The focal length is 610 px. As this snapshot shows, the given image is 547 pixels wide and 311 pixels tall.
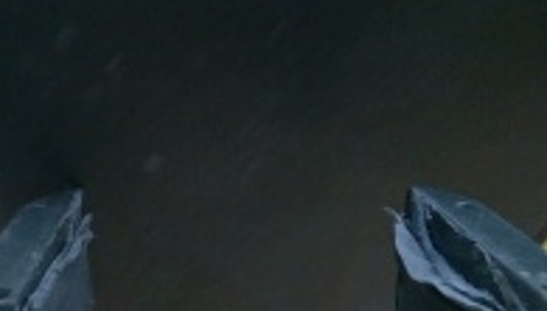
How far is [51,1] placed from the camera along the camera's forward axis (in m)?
0.09

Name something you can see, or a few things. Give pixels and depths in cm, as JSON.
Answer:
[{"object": "flat cover", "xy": [273, 91], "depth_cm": 11.2}]

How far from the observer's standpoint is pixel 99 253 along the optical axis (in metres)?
0.12

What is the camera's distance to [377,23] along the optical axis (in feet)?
0.36

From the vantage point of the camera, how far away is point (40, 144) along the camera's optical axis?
10.1 centimetres

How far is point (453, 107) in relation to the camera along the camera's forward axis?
131 millimetres

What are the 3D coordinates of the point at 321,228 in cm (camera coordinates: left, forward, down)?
(-1.0, 14.3, 1.7)

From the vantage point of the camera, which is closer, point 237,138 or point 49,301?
point 49,301

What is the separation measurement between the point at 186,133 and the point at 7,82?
1.30 inches

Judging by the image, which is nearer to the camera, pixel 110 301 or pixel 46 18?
pixel 46 18

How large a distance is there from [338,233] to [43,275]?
0.285 feet

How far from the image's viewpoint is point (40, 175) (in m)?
0.10

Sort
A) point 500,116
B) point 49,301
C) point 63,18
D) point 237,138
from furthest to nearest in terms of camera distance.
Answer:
1. point 500,116
2. point 237,138
3. point 63,18
4. point 49,301

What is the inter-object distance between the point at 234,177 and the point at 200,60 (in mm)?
29

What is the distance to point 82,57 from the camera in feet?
0.31

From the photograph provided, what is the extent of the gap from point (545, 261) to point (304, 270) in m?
0.08

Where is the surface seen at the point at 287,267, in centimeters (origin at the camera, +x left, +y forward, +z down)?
(-0.3, 14.9, 2.7)

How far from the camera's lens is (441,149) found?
139mm
